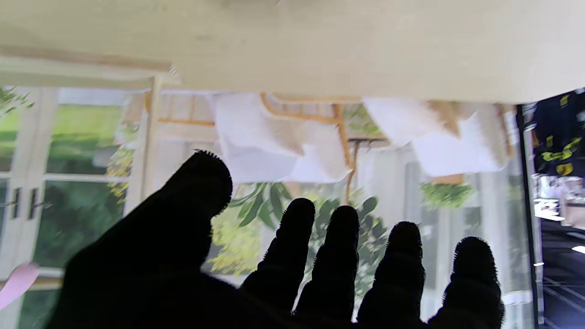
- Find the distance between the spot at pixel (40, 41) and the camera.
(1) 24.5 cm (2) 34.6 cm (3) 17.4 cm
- (2) 34.6 cm
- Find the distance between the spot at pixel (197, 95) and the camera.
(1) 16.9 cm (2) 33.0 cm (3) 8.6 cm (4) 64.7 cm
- (4) 64.7 cm
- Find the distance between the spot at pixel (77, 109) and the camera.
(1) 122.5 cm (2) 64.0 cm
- (2) 64.0 cm
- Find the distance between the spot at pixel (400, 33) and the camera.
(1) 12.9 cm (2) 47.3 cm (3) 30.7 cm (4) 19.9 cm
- (3) 30.7 cm
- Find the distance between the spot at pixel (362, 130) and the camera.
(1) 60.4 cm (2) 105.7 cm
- (1) 60.4 cm
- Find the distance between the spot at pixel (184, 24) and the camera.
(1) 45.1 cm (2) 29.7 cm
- (2) 29.7 cm
